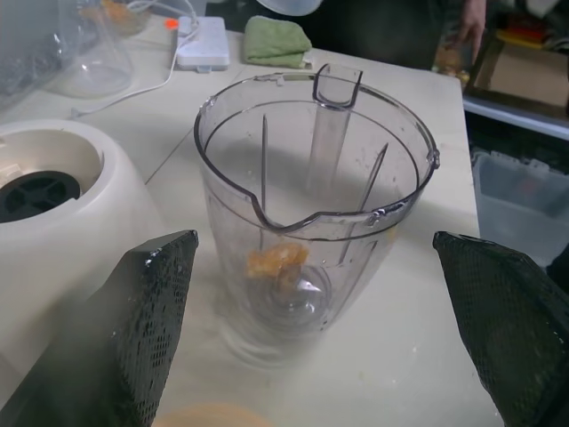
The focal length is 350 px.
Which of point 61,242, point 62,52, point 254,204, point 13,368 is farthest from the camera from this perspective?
point 62,52

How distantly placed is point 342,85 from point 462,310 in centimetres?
17.5

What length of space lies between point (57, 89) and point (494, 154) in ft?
3.814

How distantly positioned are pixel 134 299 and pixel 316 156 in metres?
0.209

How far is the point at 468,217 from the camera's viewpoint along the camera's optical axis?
406 mm

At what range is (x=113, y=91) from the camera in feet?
1.711

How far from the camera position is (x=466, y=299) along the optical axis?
85 mm

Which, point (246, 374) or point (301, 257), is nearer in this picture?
point (301, 257)

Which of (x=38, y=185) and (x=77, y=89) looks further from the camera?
(x=77, y=89)

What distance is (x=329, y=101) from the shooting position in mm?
232

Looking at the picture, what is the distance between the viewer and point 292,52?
64.7 centimetres

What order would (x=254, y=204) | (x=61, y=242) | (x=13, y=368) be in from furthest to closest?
(x=13, y=368), (x=61, y=242), (x=254, y=204)

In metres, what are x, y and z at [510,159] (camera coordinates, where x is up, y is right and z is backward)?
(0.175, 0.715, -1.080)

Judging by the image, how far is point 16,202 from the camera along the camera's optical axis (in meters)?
0.210

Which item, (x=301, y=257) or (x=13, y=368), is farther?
(x=13, y=368)

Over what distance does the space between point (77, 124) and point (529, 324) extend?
26.0 cm

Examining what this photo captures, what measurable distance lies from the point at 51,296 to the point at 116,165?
8.6 centimetres

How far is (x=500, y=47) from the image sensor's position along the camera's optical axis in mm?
1053

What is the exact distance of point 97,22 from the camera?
51.1cm

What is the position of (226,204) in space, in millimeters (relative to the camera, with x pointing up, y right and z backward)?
(5, -26, -161)

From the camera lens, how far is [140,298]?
62 mm

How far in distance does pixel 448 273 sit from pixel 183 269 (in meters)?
0.071

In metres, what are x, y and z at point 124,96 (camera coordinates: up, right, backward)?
(0.177, -0.235, -0.519)
